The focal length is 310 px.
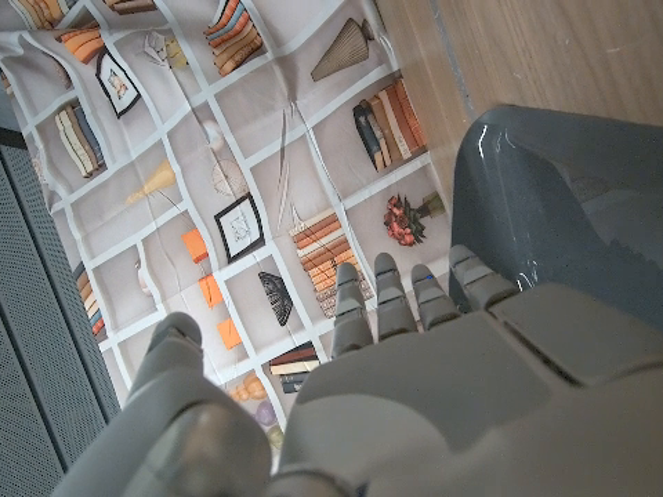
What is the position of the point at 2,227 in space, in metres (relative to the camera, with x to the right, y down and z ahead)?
(-1.293, -0.075, 1.276)

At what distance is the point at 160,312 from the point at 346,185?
1.615ft

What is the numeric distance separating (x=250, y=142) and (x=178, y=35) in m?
0.26

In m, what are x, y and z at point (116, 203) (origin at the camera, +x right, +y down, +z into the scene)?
(-0.493, -0.094, 0.735)

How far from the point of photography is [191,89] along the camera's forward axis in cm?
65.5

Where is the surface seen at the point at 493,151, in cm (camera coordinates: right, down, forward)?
(13.5, -7.4, 25.1)

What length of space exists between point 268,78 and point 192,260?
15.27 inches

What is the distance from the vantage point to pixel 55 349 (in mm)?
1267

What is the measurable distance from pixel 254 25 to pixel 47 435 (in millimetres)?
1439

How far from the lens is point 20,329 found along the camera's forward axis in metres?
1.20

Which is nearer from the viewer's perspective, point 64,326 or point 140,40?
point 140,40

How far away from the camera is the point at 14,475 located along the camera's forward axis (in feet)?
3.40

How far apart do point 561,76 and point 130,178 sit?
809 millimetres

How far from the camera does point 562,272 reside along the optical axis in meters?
0.22

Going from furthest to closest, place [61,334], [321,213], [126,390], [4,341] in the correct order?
[61,334], [4,341], [126,390], [321,213]

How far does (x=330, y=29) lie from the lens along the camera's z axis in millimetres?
607

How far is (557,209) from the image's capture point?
20.5cm

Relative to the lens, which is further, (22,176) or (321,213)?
(22,176)

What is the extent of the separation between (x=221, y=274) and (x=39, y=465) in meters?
1.08

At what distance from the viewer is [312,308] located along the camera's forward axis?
631 millimetres

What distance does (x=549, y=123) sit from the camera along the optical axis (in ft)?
0.61

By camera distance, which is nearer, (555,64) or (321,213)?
(555,64)

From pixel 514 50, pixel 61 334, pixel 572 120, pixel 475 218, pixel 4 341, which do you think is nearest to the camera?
pixel 572 120
